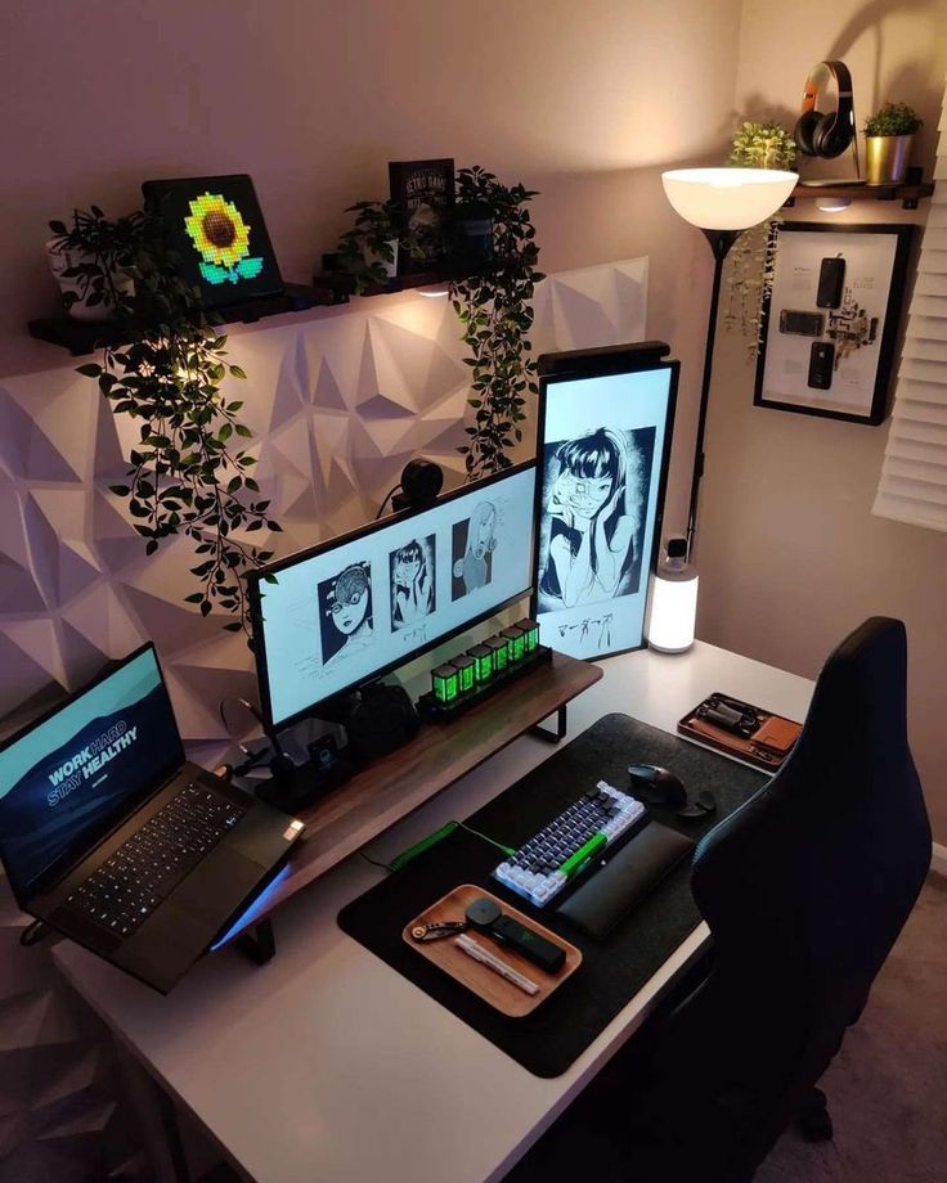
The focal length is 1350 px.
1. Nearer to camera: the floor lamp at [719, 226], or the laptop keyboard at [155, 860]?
laptop keyboard
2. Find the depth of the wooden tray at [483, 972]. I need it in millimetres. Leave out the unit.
2051
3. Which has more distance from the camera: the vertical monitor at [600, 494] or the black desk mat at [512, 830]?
vertical monitor
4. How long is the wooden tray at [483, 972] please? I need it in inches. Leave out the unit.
9.4
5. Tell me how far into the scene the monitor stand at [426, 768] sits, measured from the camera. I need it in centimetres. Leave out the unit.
232.1
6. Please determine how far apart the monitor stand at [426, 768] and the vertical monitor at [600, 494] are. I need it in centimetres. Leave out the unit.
71.4
